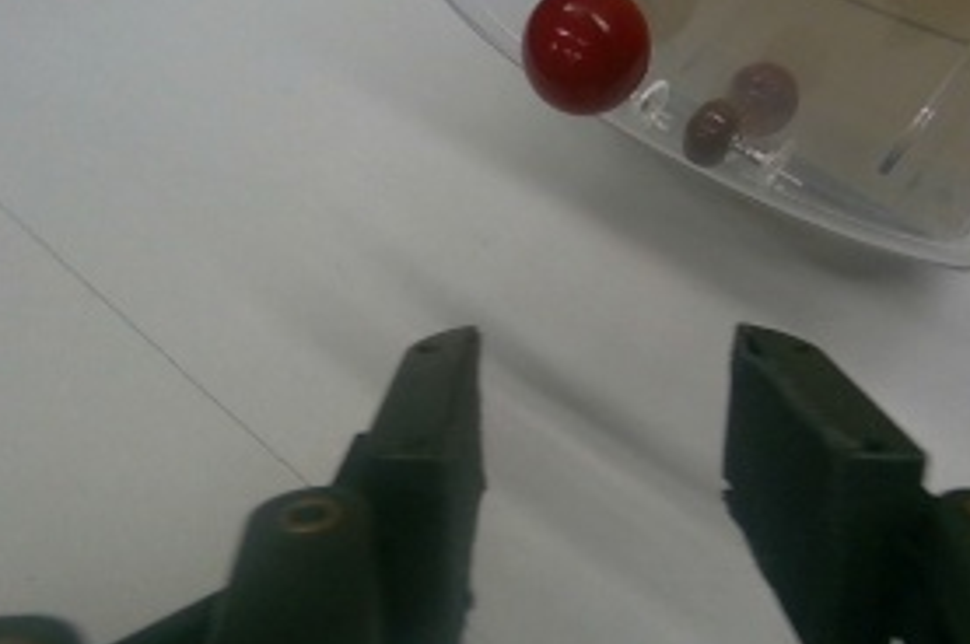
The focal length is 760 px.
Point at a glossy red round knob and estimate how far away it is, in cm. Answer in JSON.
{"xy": [586, 47], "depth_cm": 9.9}
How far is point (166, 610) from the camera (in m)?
0.191
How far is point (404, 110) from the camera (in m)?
0.264
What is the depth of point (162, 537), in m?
0.199
